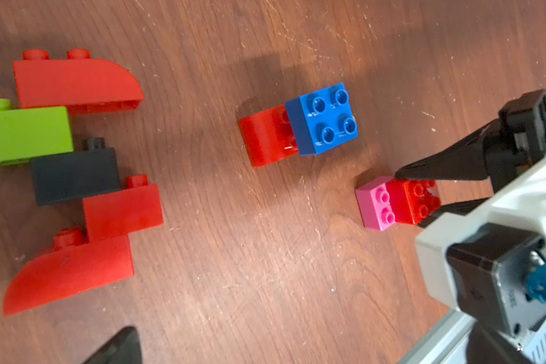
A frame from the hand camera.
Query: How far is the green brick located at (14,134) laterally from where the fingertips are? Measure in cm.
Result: 12.0 centimeters to the left
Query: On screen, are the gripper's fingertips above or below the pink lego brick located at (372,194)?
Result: below
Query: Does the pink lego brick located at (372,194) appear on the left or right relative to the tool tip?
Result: right
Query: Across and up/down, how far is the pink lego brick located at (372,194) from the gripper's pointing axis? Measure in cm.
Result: 5.0 centimeters to the right, then 5.9 centimeters down
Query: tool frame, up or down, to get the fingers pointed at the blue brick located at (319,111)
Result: up
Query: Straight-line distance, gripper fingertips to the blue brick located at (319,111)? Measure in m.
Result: around 0.111 meters
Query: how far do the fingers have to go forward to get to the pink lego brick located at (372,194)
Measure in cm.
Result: around 15.0 centimeters
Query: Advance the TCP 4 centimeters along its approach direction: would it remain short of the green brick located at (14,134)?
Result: yep
